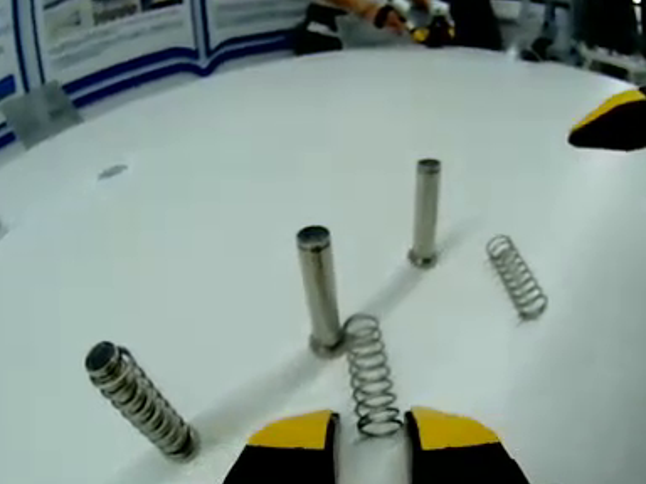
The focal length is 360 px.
How about the spring, does it exceed 3 centimetres across?
No
Tell me the distance between the camera and the spring.
13.7 centimetres
